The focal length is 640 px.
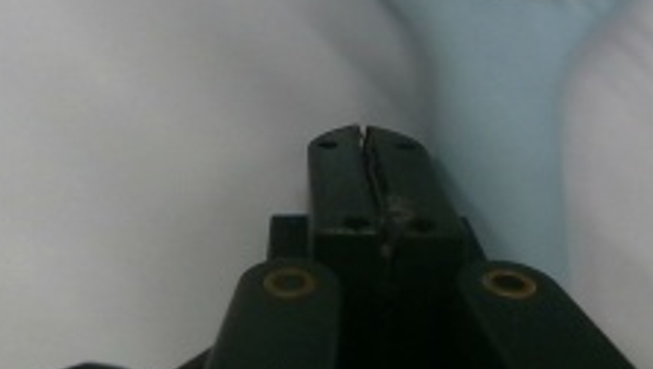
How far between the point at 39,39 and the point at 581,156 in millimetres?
103

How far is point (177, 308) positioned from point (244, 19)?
0.054 m

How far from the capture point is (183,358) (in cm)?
11.1

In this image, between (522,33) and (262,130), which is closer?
(522,33)

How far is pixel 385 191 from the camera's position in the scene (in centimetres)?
8.4

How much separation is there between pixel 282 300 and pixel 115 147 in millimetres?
57

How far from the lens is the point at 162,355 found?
0.110 meters

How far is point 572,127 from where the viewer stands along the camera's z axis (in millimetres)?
122

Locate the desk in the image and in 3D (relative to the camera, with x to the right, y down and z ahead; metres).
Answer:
[42, 19], at (-0.052, -0.030, 0.112)

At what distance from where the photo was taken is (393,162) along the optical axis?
0.088 meters

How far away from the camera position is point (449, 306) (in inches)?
3.03

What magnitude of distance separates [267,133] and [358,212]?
0.132ft

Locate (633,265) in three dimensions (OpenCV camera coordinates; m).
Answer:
(0.057, 0.015, 0.121)

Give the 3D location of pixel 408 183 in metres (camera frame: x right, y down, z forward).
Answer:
(0.011, 0.000, 0.085)

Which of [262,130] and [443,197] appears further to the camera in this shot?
[262,130]

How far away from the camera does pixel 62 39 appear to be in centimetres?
11.2

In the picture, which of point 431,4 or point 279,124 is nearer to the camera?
point 431,4

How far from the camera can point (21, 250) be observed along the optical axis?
0.358 ft
